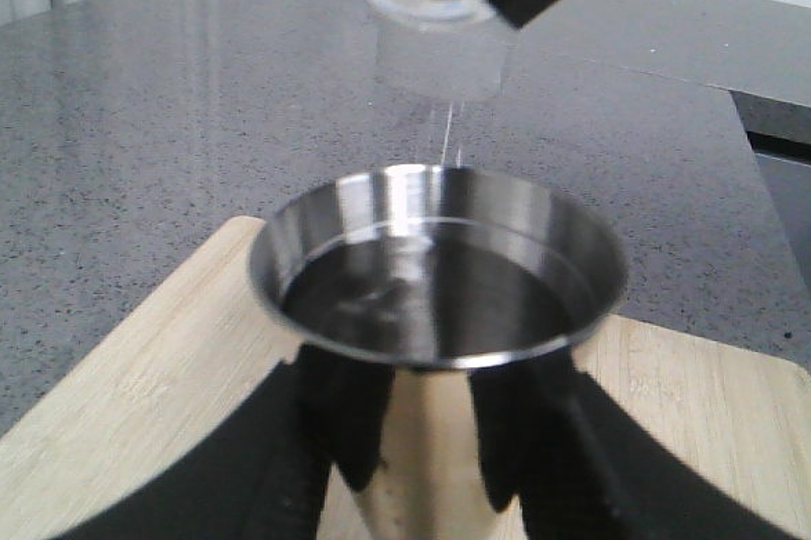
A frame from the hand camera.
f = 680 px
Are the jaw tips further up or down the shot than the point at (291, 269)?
down
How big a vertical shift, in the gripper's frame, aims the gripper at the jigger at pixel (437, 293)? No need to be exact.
0.02 metres up
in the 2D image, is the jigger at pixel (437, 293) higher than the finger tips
yes
